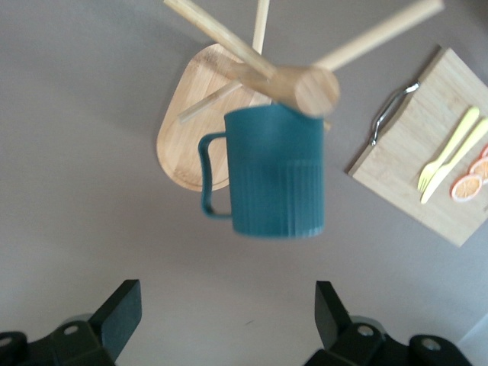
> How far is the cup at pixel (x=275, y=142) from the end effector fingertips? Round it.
9 centimeters.
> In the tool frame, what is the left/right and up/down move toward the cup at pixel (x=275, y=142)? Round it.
3 centimeters right / 9 centimeters up.
